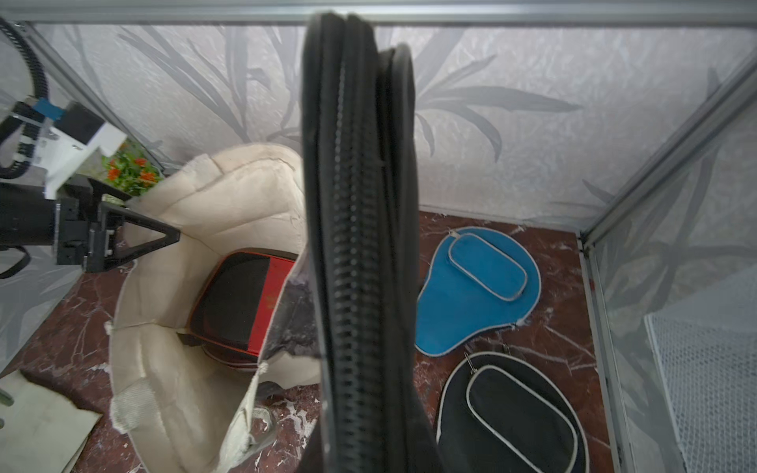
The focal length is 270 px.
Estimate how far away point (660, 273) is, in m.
0.42
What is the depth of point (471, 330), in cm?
46.2
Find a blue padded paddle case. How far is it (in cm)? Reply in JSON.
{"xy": [471, 302], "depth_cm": 48.6}
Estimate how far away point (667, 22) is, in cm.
31.5
